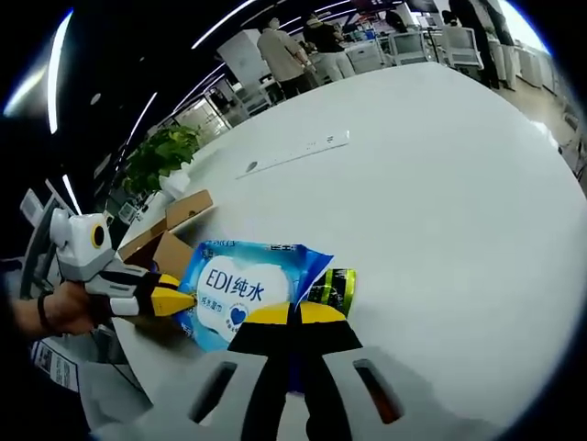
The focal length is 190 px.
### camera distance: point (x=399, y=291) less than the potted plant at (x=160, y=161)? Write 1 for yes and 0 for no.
1

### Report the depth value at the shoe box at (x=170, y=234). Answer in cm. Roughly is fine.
28cm.

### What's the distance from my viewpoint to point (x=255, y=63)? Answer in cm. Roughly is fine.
374cm.

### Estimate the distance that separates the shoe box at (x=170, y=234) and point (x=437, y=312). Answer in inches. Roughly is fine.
15in.

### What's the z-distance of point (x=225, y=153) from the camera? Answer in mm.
714mm.

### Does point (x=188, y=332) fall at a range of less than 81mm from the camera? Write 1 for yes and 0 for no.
0

